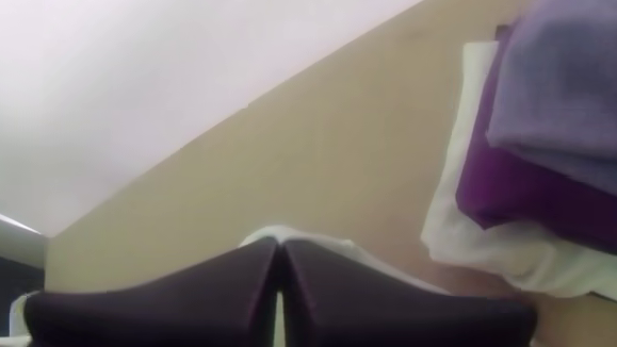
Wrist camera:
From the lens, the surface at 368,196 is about 0.31 metres away.
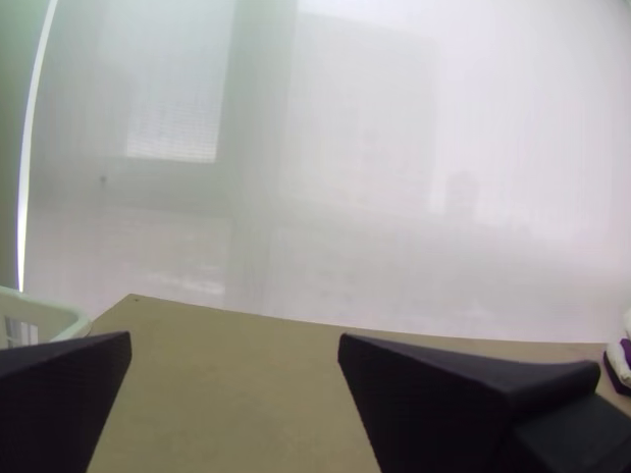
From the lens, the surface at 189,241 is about 0.65 metres away.
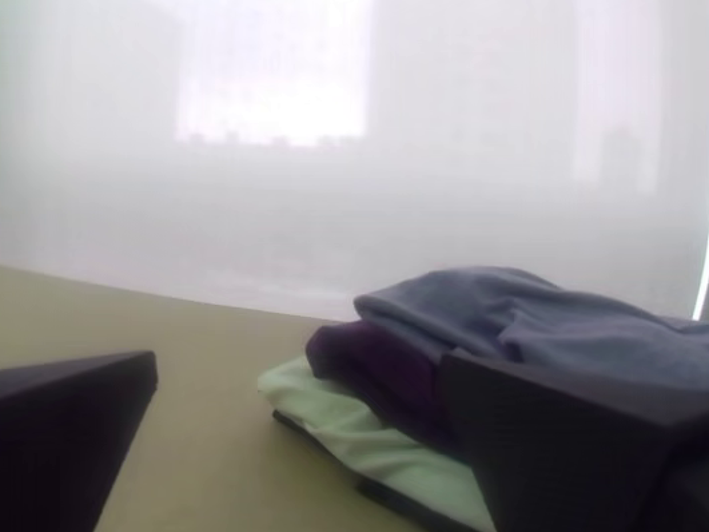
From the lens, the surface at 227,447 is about 0.30 metres away.
